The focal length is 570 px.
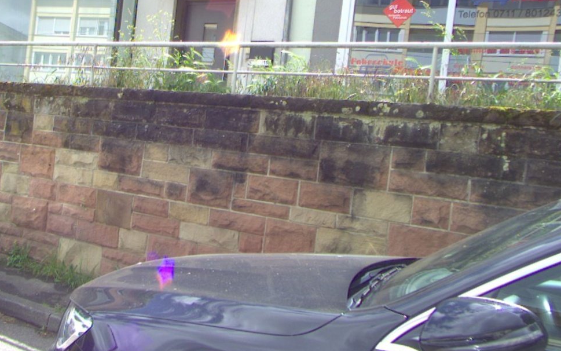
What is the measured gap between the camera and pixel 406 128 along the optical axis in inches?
167

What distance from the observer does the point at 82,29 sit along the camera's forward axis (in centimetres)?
1019

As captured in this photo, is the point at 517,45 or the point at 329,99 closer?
the point at 517,45

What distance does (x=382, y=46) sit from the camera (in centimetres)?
447

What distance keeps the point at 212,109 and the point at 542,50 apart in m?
2.38

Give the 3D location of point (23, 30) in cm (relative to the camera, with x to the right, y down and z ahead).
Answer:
(-472, -258, 986)

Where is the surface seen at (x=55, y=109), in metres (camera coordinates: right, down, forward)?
(-2.23, -0.63, 5.40)

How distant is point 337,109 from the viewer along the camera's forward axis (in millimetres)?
4411

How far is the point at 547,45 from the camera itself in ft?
13.5

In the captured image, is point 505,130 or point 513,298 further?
point 505,130

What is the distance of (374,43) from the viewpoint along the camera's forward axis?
4.49 meters

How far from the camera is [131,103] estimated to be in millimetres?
5076

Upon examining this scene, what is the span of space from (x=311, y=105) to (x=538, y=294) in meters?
2.07

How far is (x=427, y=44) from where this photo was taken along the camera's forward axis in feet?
14.3

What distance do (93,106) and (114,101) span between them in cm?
22

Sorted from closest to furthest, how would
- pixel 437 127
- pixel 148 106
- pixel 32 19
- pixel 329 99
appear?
pixel 437 127
pixel 329 99
pixel 148 106
pixel 32 19

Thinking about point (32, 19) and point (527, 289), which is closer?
point (527, 289)

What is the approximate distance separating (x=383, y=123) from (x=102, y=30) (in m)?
6.91

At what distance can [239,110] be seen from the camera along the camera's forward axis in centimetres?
471

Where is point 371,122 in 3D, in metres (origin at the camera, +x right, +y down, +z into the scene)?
(0.64, -0.37, 4.37)

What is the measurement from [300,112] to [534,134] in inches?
61.3

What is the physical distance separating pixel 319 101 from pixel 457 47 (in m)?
0.99

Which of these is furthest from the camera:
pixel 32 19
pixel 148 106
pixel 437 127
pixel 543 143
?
pixel 32 19
